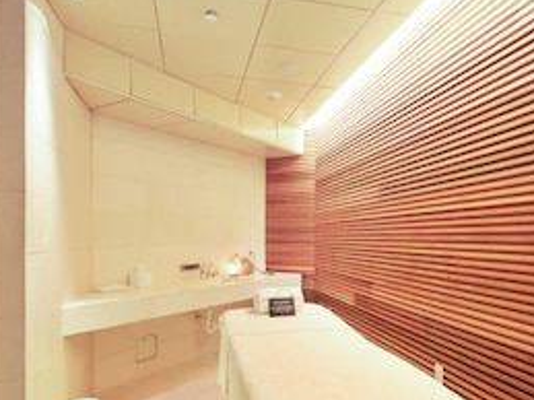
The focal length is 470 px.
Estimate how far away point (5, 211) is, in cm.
191.7
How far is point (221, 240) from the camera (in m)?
4.031
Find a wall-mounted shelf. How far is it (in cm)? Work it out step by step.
Pixel: (163, 302)
Opposite edges: (64, 318), (299, 277)
Apparent span = √((299 - 64)² + (318 - 277)²) = 239 px
Actual span ≈ 143.6 cm
Distance from the camera = focal length · actual span / apparent span = 470 · 143.6 / 239 = 282.4 cm
